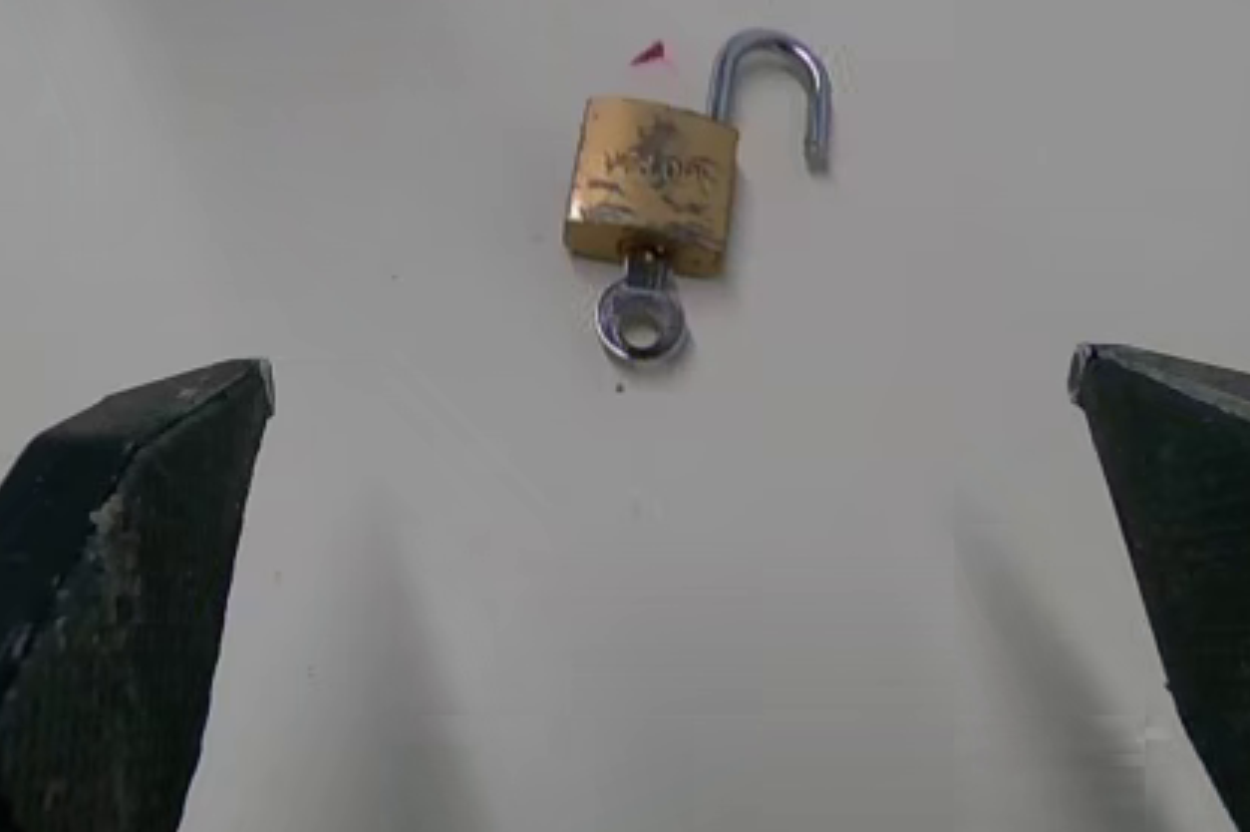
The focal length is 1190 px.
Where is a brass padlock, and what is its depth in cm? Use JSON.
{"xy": [653, 178], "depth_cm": 17.3}
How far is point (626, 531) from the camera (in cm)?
15.4
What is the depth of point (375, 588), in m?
0.146
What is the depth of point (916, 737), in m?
0.138
